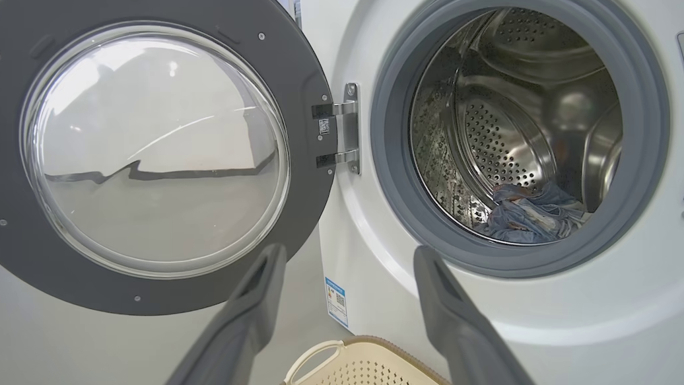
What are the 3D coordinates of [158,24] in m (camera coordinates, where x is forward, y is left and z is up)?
(0.323, 0.186, 0.170)

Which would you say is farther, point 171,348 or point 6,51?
point 171,348

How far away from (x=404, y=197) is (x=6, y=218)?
459 millimetres

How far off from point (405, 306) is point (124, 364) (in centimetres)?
56.2

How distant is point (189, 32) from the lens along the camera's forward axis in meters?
0.337

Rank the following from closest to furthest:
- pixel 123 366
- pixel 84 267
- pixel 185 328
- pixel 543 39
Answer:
1. pixel 84 267
2. pixel 543 39
3. pixel 123 366
4. pixel 185 328

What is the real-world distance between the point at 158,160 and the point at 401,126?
0.318 metres

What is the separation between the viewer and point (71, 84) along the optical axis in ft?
0.962

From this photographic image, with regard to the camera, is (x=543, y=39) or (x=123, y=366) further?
(x=123, y=366)

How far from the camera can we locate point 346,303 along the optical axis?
619 mm

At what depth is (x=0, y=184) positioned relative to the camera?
0.301 meters

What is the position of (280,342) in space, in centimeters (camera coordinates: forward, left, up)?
(66.0, 12.6, -31.2)

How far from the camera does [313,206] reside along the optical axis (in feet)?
1.589

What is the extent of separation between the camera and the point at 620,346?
28.6cm

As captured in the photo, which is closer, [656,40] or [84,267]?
[656,40]

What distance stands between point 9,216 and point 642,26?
58.2 centimetres

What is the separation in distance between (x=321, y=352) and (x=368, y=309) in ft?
0.402

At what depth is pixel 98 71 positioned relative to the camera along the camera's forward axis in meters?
0.300

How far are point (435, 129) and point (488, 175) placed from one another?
14.3 cm

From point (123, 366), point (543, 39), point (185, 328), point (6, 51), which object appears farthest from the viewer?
point (185, 328)

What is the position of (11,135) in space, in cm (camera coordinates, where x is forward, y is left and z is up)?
(29.4, 31.6, 5.5)

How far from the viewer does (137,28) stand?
31.6 cm

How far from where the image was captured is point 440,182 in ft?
2.097
